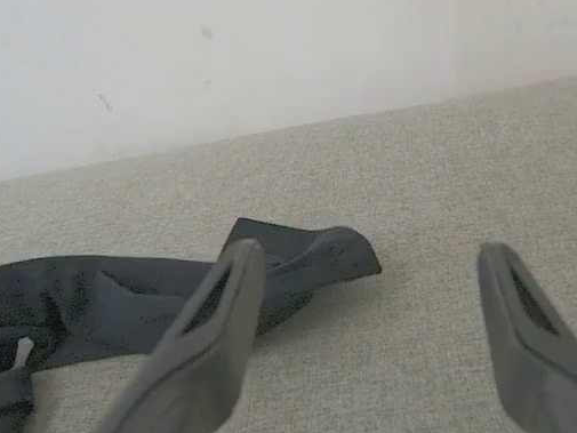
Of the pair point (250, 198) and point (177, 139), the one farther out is point (177, 139).
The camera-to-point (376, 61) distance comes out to 0.50 meters.
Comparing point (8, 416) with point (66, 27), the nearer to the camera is point (8, 416).
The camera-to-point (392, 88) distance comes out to 0.52 meters.
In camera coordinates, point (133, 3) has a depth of 0.50 meters.
